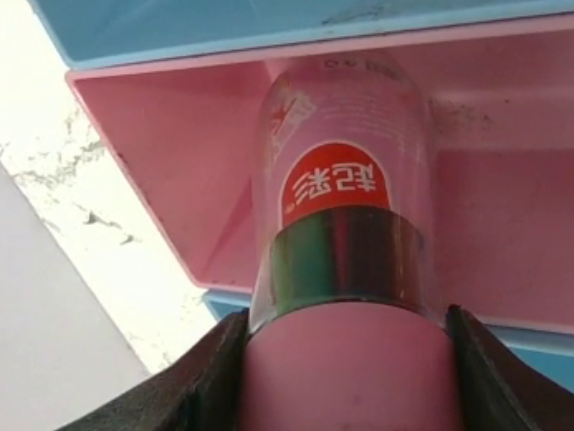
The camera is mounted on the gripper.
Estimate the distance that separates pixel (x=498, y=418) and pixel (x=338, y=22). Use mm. around 73 mm
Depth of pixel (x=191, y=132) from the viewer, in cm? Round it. around 20 cm
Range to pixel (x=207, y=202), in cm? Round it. around 20 cm
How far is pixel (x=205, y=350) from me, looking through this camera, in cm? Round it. around 11 cm
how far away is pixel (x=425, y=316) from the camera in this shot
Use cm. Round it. around 12 cm
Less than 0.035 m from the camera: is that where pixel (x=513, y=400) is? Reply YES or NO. NO
